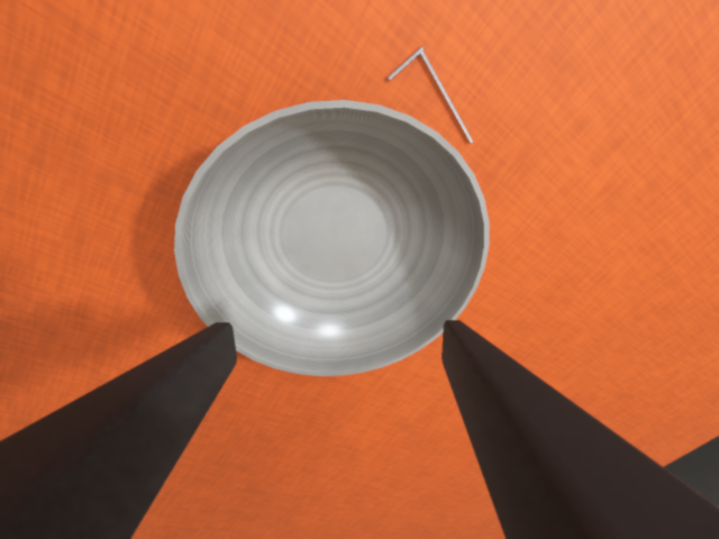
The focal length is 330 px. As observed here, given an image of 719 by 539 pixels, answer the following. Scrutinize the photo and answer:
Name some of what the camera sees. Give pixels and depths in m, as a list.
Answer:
- hex key [438, 84]: 0.193 m
- bowl [331, 237]: 0.234 m

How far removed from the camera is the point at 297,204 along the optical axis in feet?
0.717

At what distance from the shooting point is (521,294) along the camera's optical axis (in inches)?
11.50

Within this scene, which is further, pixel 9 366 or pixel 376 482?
pixel 376 482

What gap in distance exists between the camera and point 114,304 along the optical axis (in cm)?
24.5

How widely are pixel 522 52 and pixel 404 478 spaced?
0.480m

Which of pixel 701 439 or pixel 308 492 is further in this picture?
pixel 701 439

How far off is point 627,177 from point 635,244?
0.222 ft

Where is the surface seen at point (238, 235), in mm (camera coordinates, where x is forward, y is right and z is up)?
(214, -79, 22)

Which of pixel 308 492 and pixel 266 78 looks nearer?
pixel 266 78

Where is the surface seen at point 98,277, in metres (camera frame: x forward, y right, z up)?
(0.232, -0.185, -0.006)

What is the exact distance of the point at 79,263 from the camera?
0.225 meters

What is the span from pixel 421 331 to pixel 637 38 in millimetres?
225

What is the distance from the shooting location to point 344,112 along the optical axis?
163mm

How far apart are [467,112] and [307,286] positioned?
163 millimetres

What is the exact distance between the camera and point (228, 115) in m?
0.190

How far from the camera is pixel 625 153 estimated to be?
0.766 ft

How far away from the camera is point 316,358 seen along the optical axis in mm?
245
